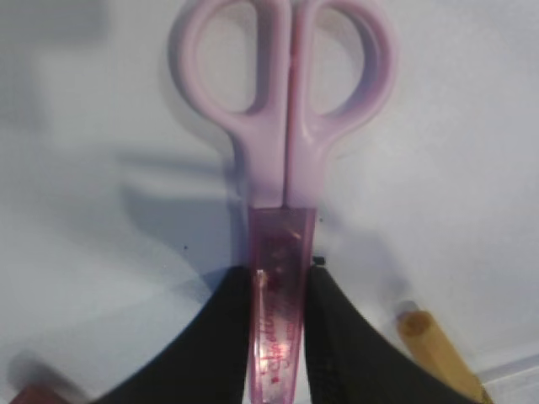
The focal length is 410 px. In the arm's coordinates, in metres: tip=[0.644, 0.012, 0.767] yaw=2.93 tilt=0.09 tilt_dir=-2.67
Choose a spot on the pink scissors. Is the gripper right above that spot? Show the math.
Pink scissors: pixel (285, 139)
Spot straight below the gripper: (277, 297)
Offset right in the image ≈ 0.001 m
Offset up in the image ≈ 0.047 m
Image right, in the arm's axes = (cos(yaw), sin(yaw)) = (cos(2.93), sin(2.93)) = (-0.978, 0.210)
Image up, in the arm's axes = (-sin(yaw), cos(yaw)) = (-0.210, -0.978)
Move = offset right × image right + offset up × image up = 0.001 × (-0.978, 0.210) + 0.047 × (-0.210, -0.978) = (-0.011, -0.046) m
New position = tip + move = (0.644, 0.012) + (-0.011, -0.046) = (0.633, -0.034) m
Distance to move = √((-0.011)² + (-0.046)²) = 0.047 m
Lined up (within 0.02 m)? 0.047 ≥ 0.02, so no
